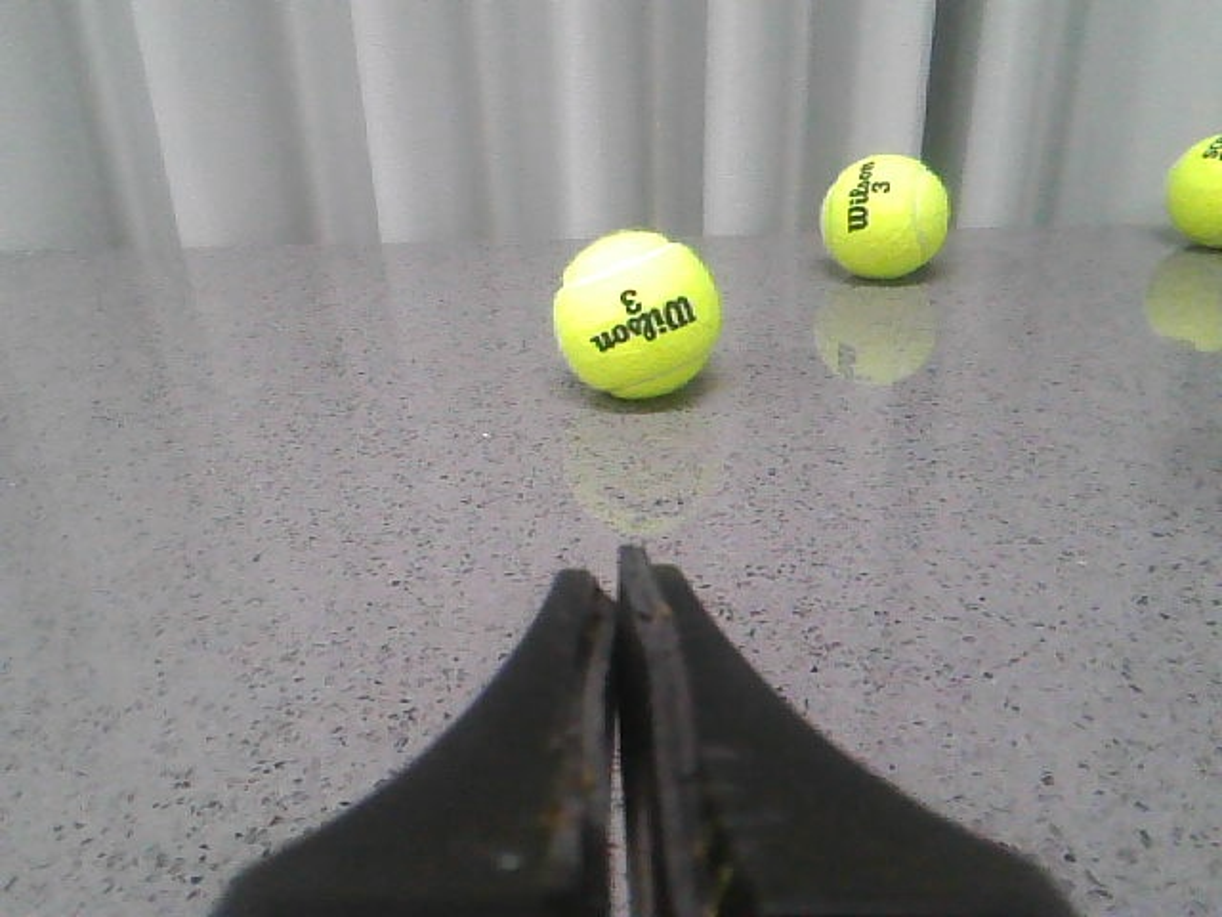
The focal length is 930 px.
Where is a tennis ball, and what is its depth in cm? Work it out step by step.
Position in the image: (638, 304)
Edges: (554, 315), (720, 315)
Apparent span = 720 - 554 = 166 px
Real span: about 6.5 cm
Depth = focal length * real span / apparent span = 930 * 6.5 / 166 = 36.4 cm
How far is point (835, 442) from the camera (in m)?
0.340
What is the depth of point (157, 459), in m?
0.355
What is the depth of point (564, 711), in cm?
8.3
